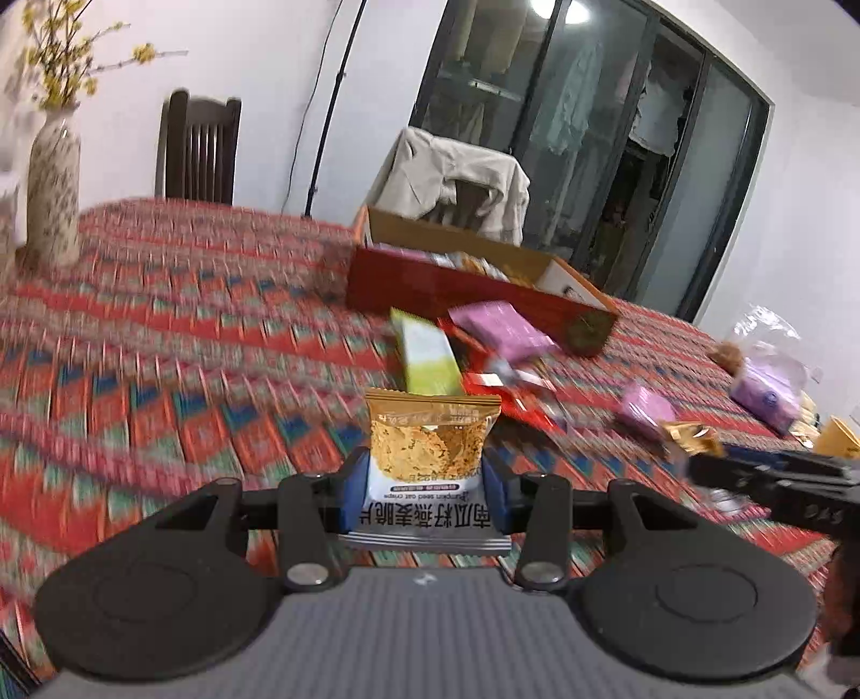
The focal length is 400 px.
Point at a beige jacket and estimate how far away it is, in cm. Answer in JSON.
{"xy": [419, 173], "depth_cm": 125.2}
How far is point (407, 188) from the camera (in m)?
1.264
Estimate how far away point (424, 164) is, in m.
1.243
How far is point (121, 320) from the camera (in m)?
0.278
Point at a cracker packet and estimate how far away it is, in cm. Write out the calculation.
Pixel: (425, 440)
Endpoints: (371, 445), (482, 449)
Size in pixels = √((482 − 371)² + (449 − 445)²) = 111 px
Real size ≈ 4.1 cm
Depth = focal length × real size / size in pixels = 400 × 4.1 / 111 = 14.8 cm
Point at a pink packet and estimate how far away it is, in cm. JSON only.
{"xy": [494, 321], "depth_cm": 38.0}
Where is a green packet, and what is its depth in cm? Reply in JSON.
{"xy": [431, 370], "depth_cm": 31.2}
